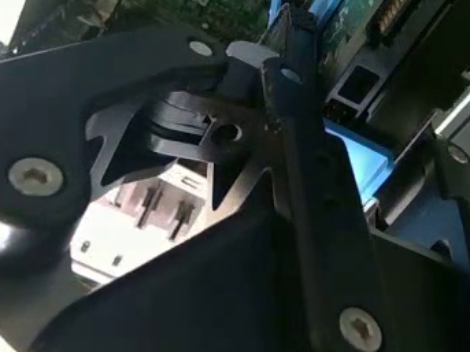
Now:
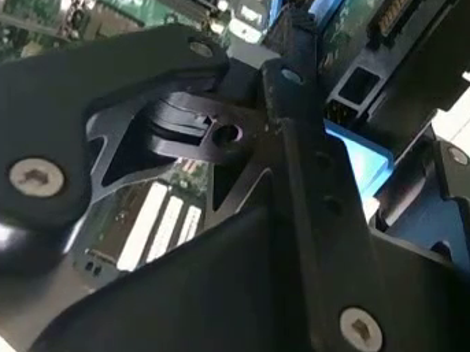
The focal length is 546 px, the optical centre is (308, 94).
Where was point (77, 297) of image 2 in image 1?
on the gripper
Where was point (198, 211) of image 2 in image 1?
hidden
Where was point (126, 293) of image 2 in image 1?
on the gripper
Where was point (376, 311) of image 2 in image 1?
on the gripper
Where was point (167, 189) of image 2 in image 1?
hidden
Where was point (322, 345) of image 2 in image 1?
on the gripper
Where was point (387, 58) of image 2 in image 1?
moved
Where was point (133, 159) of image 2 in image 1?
on the gripper
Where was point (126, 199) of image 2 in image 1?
hidden
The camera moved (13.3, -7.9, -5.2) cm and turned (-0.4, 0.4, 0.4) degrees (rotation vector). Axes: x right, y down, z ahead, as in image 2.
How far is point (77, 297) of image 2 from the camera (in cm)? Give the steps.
Same point in image 1: it moves with the camera, so can't triangulate
Depth by eye ~ 6.7 cm
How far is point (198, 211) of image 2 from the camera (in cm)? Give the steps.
Same point in image 1: hidden, so can't triangulate
Depth by eye ~ 53.7 cm
